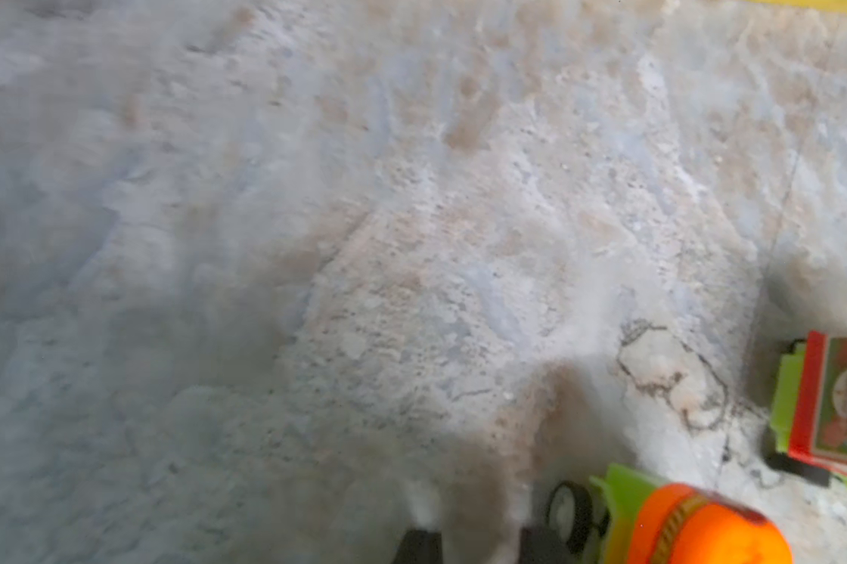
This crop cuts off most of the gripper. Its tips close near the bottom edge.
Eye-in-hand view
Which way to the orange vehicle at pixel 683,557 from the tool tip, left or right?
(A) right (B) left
(A) right
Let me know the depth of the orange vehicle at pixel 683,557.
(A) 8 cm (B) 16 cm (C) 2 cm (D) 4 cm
(A) 8 cm
